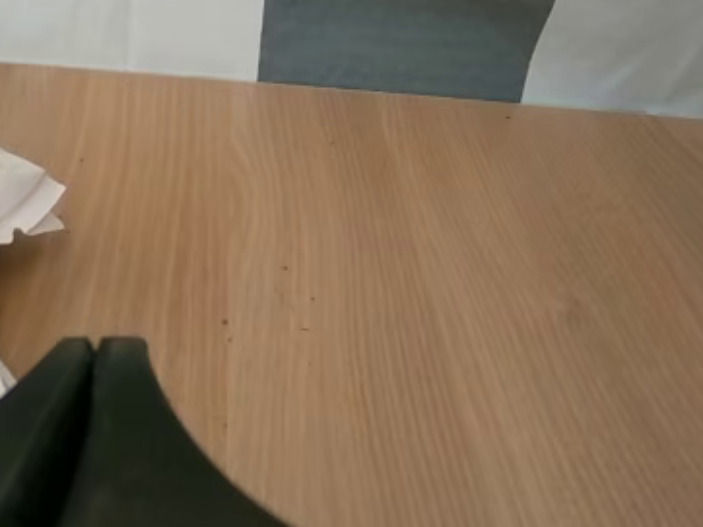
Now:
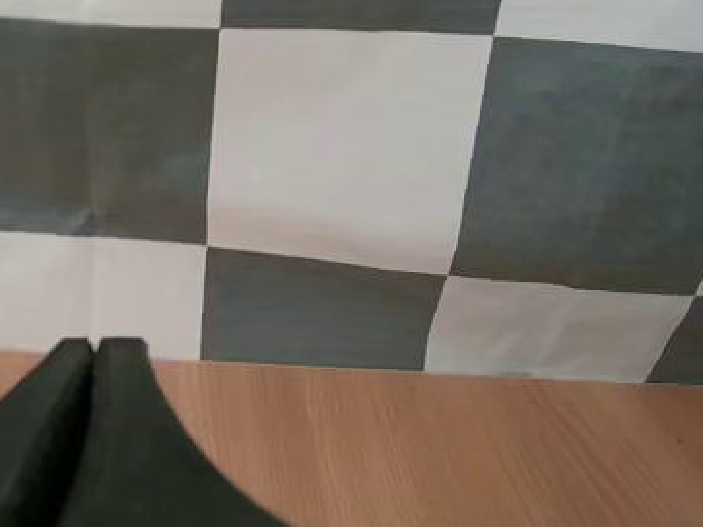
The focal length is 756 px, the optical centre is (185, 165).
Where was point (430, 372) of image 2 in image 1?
[527, 103]
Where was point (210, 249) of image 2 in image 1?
out of view
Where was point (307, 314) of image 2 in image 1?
[388, 26]
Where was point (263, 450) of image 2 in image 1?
[333, 165]
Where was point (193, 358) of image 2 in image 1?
[249, 80]
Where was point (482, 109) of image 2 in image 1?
out of view
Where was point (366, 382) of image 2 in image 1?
[452, 110]
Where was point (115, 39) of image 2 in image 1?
out of view
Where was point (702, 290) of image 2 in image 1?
out of view
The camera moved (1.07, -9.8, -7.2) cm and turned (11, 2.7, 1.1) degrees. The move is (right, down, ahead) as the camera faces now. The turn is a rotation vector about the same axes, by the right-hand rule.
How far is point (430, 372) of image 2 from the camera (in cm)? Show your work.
Same point in image 1: (527, 103)
Lens distortion: small
Corrected for the turn = (527, 103) rotated by (-11, -2.7, -1.1) degrees = (486, 242)
Disparity in y = 242 - 372 = -130 px
Pixels from centre = 242 - 165 = 77 px
Depth = (focal length × move down - pixels from centre × move ahead) / disparity = (756 × (-9.8) - 77 × (-7.2)) / (-130) = (-7408.8 - (-554.4)) / (-130) = -6854.4 / (-130) = 52.7 cm
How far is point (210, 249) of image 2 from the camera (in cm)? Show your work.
Same point in image 1: out of view, so can't triangulate
Estimated depth ≈ 49.9 cm
